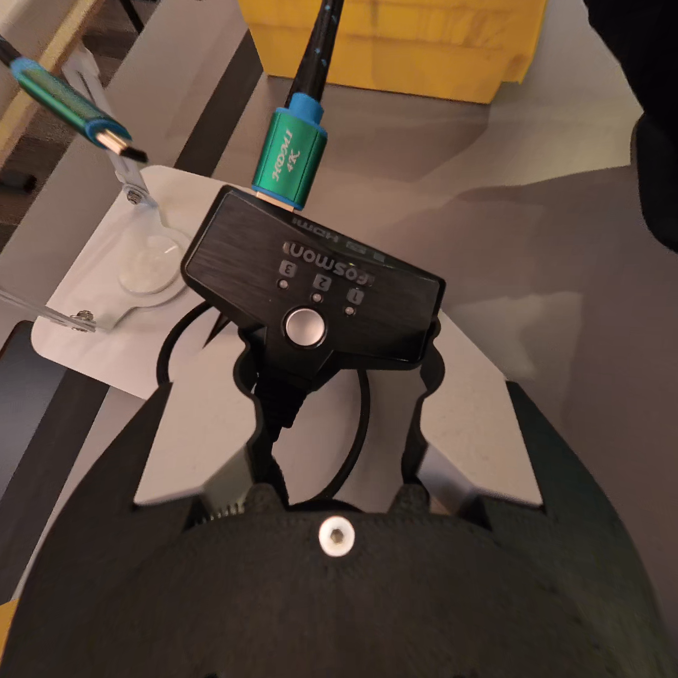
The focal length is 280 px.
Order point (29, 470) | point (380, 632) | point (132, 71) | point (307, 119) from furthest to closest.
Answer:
point (132, 71) → point (29, 470) → point (307, 119) → point (380, 632)

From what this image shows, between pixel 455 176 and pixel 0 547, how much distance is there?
1.684 feet

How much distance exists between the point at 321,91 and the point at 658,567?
0.346m

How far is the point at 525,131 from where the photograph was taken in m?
0.301

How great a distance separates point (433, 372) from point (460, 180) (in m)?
0.274

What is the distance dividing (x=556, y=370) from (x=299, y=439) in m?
0.219

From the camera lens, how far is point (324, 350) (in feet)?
0.359

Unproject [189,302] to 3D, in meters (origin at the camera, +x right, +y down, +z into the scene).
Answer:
(-0.140, -0.034, 0.266)

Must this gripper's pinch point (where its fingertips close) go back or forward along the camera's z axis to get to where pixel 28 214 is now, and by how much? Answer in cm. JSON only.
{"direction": "forward", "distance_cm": 15.9}

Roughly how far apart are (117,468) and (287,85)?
431 millimetres

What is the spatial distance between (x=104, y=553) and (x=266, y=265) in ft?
0.276

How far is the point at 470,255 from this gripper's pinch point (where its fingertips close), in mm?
180

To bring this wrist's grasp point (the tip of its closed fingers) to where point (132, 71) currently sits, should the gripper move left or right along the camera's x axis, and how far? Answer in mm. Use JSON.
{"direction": "left", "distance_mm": 262}

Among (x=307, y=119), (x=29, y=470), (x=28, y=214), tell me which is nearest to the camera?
(x=307, y=119)

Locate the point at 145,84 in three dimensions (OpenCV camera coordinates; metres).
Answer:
(-0.241, -0.317, 0.354)

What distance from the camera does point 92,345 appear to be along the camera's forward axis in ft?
0.856

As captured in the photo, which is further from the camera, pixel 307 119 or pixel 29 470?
pixel 29 470

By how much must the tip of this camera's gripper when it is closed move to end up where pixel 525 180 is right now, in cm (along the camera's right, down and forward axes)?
(18.7, -14.4, 13.3)

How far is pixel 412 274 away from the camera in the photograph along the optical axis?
10.8 cm

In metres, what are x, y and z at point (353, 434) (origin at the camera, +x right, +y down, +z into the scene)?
(0.012, 0.077, 0.231)

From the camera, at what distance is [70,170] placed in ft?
1.064

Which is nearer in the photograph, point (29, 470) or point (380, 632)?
point (380, 632)

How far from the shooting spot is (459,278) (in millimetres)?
262

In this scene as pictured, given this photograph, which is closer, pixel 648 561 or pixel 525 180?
pixel 648 561

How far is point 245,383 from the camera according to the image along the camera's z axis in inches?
3.96

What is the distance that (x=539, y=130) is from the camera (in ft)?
0.984

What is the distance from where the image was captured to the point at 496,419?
0.247 ft
